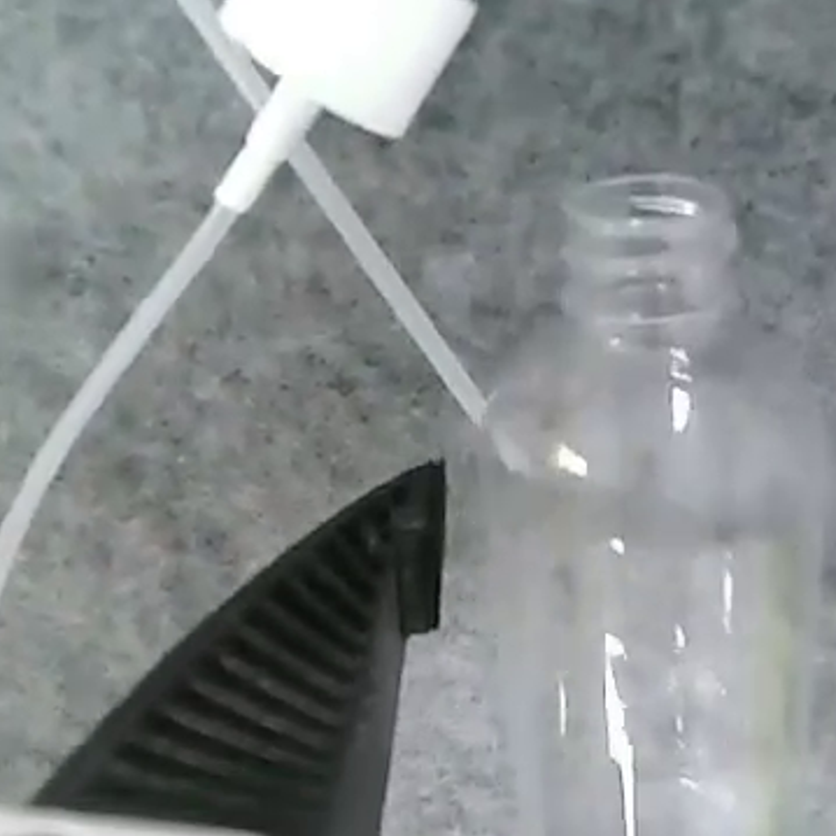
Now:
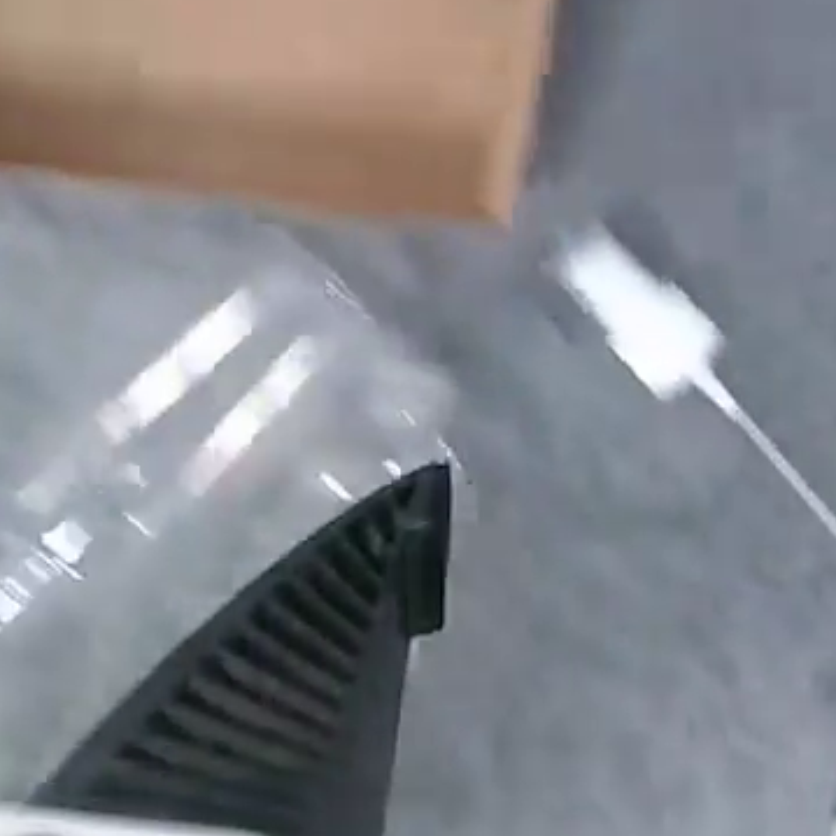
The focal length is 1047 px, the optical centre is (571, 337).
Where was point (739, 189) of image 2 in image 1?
out of view
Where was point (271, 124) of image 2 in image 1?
out of view
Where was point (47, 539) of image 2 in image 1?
out of view
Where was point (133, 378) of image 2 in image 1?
out of view
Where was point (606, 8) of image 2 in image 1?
out of view
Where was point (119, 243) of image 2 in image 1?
out of view
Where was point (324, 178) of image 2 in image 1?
out of view
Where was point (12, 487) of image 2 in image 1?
out of view
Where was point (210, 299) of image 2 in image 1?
out of view
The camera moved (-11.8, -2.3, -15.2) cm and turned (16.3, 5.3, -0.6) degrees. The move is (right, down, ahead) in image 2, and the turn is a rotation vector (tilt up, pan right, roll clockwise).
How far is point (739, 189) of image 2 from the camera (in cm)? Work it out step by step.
Match in image 1: out of view, so can't triangulate
Depth ~ 27.3 cm
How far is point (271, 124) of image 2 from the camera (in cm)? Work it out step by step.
Match in image 1: out of view, so can't triangulate
Depth ~ 26.4 cm
